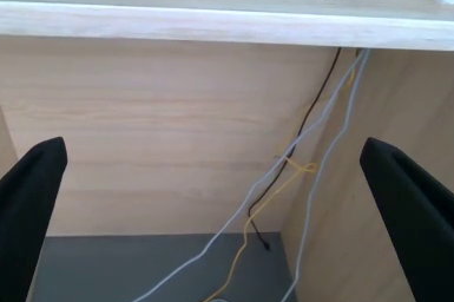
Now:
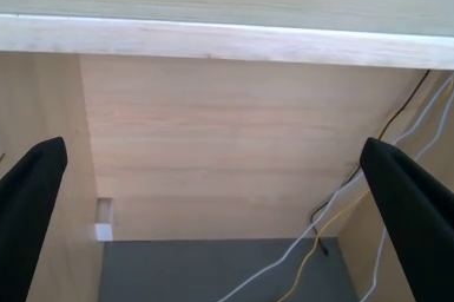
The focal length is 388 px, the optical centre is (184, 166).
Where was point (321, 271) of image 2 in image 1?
[259, 266]
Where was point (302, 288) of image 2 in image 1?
[238, 282]
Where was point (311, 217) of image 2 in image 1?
[249, 211]
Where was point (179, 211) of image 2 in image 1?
[114, 205]
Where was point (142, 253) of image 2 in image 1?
[80, 246]
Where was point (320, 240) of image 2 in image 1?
[259, 234]
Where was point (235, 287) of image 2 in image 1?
[170, 280]
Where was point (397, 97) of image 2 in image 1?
[312, 89]
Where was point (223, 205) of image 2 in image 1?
[157, 199]
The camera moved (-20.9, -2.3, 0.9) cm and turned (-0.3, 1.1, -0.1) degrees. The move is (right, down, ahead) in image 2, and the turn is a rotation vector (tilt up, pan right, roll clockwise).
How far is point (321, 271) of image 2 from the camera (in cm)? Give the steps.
Same point in image 1: (259, 266)
Lens distortion: small
With the camera's turn undone = (259, 266) rotated by (0.3, -1.1, 0.1) degrees = (251, 264)
Parallax in x = 251 − 321 = -70 px
Pixels from centre = 251 − 184 = 67 px
Depth = (focal length × move right − pixels from centre × move ahead) / parallax = (388 × (-20.9) − 67 × 0.9) / (-70) = (-8109.2 − 60.3) / (-70) = -8169.5 / (-70) = 116.7 cm
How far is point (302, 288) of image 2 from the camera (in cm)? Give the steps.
Same point in image 1: (238, 282)
Lens distortion: small
With the camera's turn undone = (238, 282) rotated by (0.3, -1.1, 0.1) degrees = (230, 280)
Parallax in x = 230 − 302 = -72 px
Pixels from centre = 230 − 184 = 46 px
Depth = (focal length × move right − pixels from centre × move ahead) / parallax = (388 × (-20.9) − 46 × 0.9) / (-72) = (-8109.2 − 41.4) / (-72) = -8150.6 / (-72) = 113.2 cm
